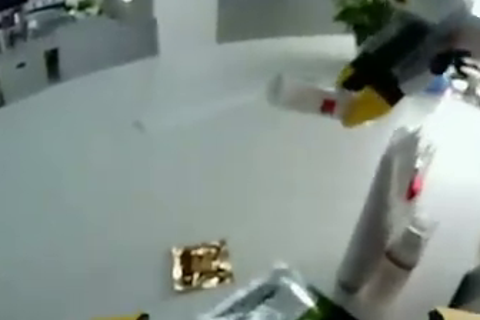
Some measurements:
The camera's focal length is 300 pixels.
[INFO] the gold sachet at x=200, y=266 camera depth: 0.315 m.
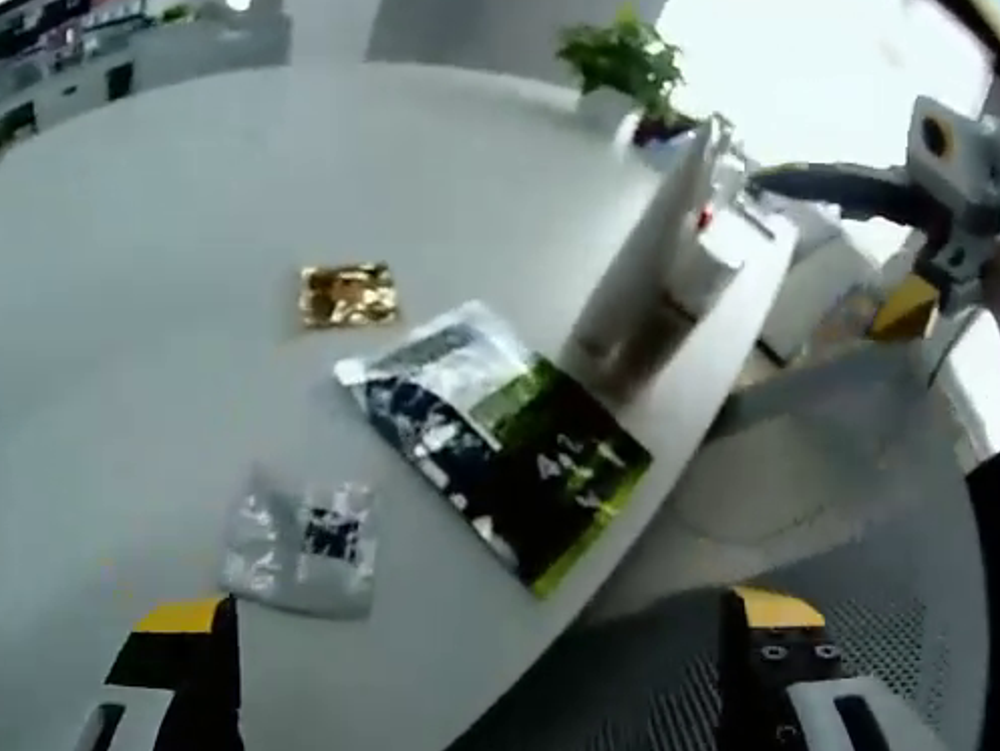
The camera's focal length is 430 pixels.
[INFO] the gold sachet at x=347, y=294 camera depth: 0.261 m.
